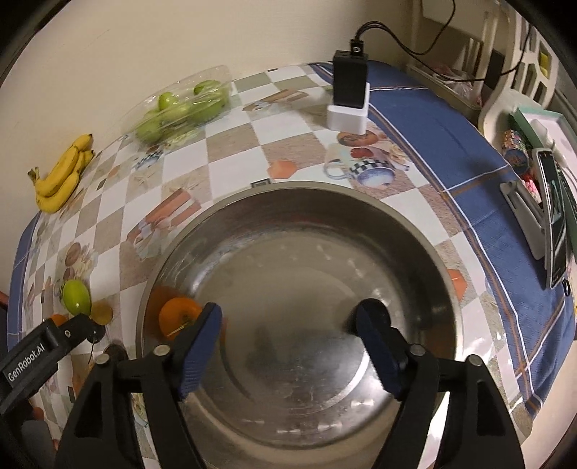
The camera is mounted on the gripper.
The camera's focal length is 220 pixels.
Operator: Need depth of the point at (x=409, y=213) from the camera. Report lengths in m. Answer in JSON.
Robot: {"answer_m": 0.18}
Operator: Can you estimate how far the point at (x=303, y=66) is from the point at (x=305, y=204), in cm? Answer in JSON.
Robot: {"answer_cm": 36}
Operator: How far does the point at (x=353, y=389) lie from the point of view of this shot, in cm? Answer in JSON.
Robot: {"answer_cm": 13}
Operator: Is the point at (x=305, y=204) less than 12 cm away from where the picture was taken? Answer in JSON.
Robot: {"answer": false}
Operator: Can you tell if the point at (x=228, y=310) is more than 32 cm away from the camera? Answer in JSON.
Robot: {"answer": false}
